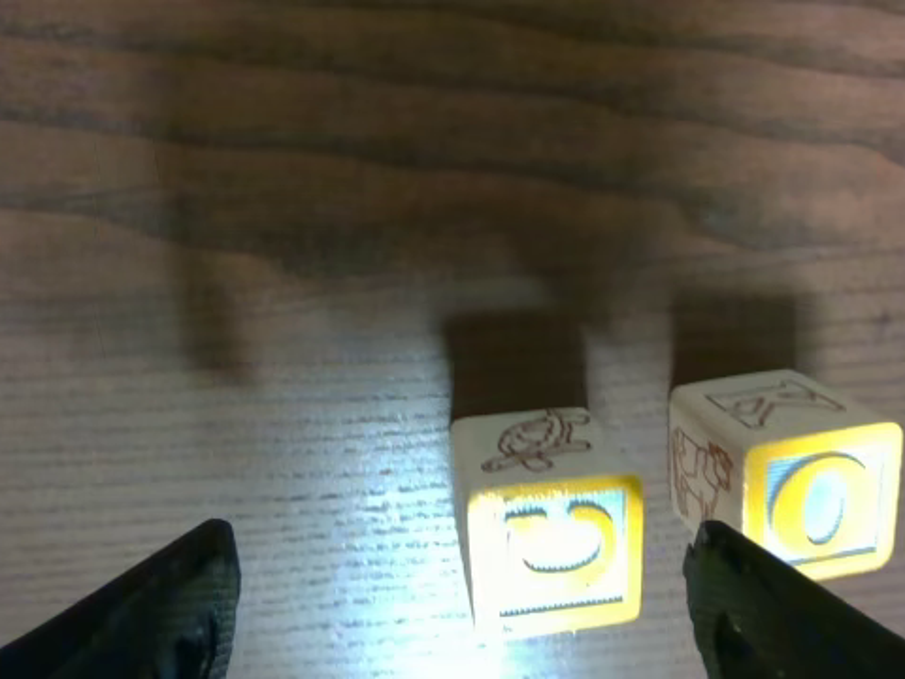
jaw alignment to the block near (783, 451) ... right 6 cm, then up 1 cm
the block near (783, 451) distance from lens ... 10 cm
